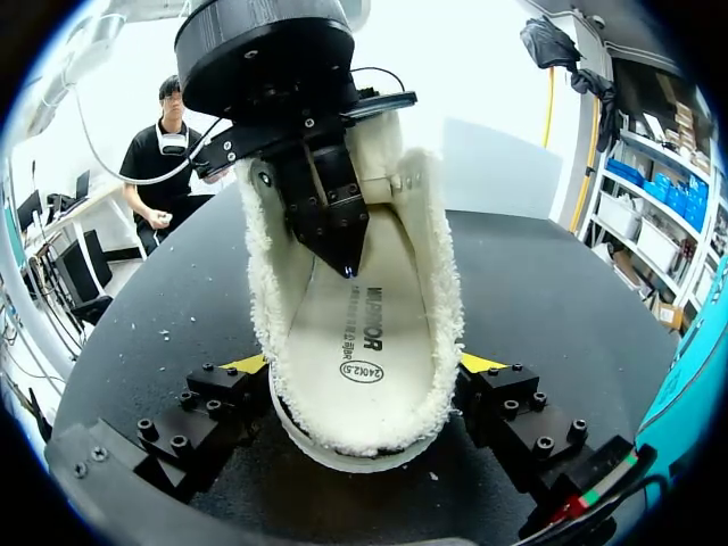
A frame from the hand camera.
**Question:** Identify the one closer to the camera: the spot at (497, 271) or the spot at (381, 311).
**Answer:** the spot at (381, 311)

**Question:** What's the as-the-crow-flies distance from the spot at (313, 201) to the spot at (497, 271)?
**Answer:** approximately 181 mm

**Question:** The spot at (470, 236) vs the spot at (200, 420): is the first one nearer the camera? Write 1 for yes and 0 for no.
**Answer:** 0

